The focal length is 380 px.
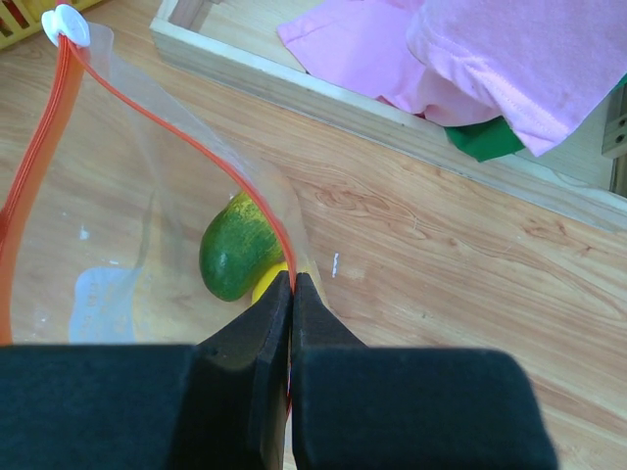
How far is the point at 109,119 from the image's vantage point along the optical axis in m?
0.403

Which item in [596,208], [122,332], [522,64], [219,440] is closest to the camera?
[219,440]

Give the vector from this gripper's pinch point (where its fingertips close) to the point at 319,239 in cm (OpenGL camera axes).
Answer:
(1.6, 1.2, -25.5)

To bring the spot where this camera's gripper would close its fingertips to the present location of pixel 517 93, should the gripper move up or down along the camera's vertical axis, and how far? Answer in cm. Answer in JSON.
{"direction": "up", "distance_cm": 9.6}

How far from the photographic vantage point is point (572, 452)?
387 mm

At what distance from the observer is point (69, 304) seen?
1.169ft

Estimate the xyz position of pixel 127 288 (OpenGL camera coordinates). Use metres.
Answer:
(-0.177, -0.054, -0.367)

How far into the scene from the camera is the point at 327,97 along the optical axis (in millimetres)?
389

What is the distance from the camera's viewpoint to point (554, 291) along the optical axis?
1.398 ft

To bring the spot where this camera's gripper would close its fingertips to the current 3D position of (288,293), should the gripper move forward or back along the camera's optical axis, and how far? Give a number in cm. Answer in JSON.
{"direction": "back", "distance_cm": 3.0}

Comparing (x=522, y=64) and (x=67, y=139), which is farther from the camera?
(x=67, y=139)

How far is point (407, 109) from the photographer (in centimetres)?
39.7

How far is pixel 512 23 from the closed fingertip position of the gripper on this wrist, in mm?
170

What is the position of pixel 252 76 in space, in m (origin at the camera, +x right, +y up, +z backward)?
(-0.061, 0.163, -0.398)

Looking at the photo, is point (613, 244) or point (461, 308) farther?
point (613, 244)

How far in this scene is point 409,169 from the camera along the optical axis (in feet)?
1.432

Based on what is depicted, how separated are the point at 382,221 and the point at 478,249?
0.114 m

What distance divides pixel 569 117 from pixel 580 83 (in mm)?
18

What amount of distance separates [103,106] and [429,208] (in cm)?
37.3

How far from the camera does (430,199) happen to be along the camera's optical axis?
432mm

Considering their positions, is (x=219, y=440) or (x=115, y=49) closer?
(x=219, y=440)

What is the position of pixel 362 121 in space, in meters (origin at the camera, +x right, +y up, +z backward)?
(0.056, 0.119, -0.409)

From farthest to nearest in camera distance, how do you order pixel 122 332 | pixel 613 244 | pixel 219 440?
pixel 613 244, pixel 122 332, pixel 219 440

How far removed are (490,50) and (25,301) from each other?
425 mm

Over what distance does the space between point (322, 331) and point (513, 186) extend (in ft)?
1.367

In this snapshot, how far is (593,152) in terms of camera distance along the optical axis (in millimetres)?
469

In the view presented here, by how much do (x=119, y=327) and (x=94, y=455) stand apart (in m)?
0.375
